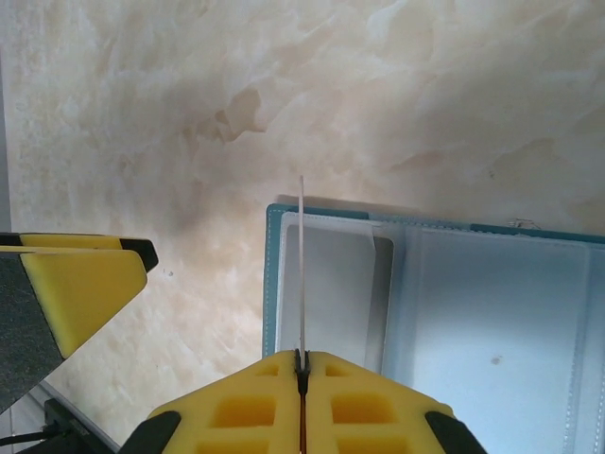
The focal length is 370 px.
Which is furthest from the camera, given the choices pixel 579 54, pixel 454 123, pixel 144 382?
pixel 144 382

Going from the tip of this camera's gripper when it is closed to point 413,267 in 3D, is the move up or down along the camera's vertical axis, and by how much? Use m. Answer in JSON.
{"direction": "up", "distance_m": 0.021}

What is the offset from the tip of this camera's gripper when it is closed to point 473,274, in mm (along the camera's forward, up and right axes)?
(37, 20, 59)

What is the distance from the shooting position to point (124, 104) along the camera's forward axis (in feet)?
1.002

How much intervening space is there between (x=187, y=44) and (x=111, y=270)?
0.179 meters

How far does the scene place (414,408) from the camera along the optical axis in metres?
0.064

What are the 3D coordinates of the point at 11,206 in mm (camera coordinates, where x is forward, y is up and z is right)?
(541, 36, -428)

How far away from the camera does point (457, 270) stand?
0.438ft

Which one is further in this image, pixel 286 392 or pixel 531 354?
pixel 531 354

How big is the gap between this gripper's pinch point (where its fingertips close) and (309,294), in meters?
0.085

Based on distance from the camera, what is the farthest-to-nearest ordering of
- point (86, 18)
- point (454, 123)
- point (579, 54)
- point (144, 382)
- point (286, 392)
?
1. point (86, 18)
2. point (144, 382)
3. point (454, 123)
4. point (579, 54)
5. point (286, 392)

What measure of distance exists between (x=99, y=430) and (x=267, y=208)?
0.344 meters

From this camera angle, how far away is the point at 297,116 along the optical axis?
0.622ft

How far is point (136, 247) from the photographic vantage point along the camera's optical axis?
0.195 metres

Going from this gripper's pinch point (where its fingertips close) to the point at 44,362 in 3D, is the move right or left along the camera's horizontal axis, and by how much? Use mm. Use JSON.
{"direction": "left", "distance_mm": 81}

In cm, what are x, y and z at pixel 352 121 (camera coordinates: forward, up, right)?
(17.0, 5.0, 2.3)

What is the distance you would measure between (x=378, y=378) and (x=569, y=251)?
0.080m

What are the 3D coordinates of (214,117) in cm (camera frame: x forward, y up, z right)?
(23.2, 7.1, -5.5)

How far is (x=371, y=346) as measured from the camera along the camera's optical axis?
159 mm

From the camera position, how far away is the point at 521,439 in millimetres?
124

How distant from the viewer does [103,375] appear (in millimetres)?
365

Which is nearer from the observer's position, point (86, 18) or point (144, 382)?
point (144, 382)

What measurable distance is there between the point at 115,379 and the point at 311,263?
277 millimetres

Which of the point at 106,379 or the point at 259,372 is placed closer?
the point at 259,372

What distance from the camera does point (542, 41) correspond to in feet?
0.400

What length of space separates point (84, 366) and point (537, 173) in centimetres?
44.4

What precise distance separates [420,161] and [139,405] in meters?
0.310
